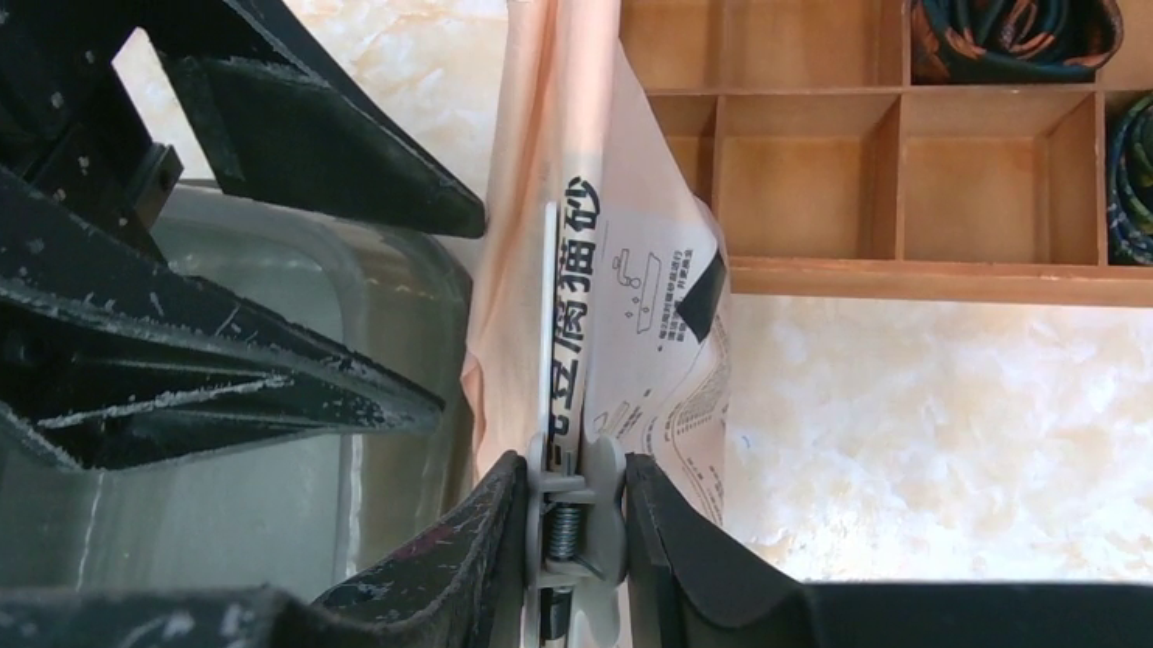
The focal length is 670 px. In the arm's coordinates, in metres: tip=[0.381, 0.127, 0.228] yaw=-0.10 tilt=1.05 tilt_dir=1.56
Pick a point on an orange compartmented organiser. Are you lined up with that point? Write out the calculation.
Orange compartmented organiser: at (889, 187)
Spot straight below the gripper: (582, 469)
Error right in the image ≈ 0.118 m
Error up in the image ≈ 0.138 m
Image right, in the arm's axes = (cos(yaw), sin(yaw)) = (cos(-0.10), sin(-0.10)) = (0.995, -0.100)
Image up, in the arm's axes = (-sin(yaw), cos(yaw)) = (0.100, 0.995)
Move = error right × image right + error up × image up = 0.118 × (0.995, -0.100) + 0.138 × (0.100, 0.995) = (0.131, 0.126) m
Goal = tip + move = (0.381, 0.127) + (0.131, 0.126) = (0.512, 0.253) m
Length of the move = √(0.131² + 0.126²) = 0.182 m
Lined up (within 0.02 m)? 0.182 ≥ 0.02, so no
